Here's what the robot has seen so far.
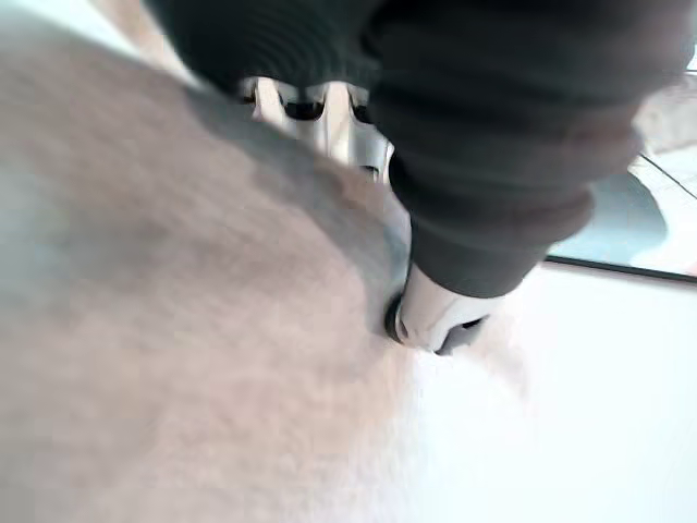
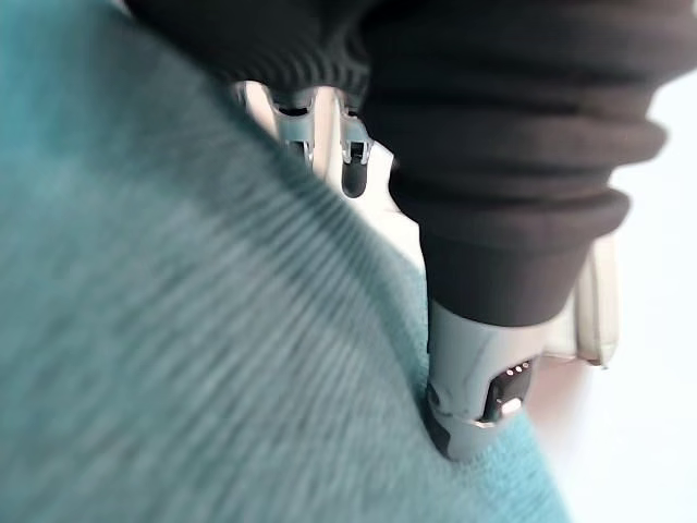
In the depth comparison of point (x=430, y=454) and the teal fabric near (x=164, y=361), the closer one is the teal fabric near (x=164, y=361).
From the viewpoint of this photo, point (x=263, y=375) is 6.5 centimeters away.
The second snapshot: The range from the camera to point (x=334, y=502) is 6.8 centimeters.
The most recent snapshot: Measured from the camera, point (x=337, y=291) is 8.3 centimeters away.
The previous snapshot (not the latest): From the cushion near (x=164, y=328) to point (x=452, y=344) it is 7.4 centimeters.
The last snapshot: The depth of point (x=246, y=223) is 7.3 centimeters.
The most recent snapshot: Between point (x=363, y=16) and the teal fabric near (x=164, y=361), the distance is 6.5 centimeters.
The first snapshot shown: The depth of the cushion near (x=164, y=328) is 7.0 centimeters.
